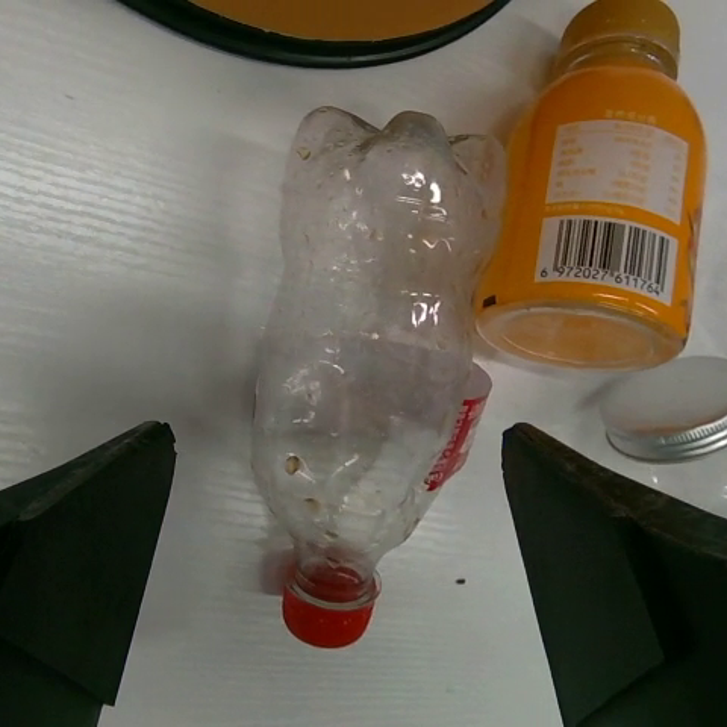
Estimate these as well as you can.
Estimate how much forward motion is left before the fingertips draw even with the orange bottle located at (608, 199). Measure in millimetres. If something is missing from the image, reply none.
56

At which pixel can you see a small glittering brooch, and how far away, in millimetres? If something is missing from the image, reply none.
none

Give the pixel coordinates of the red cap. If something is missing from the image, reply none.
(327, 618)

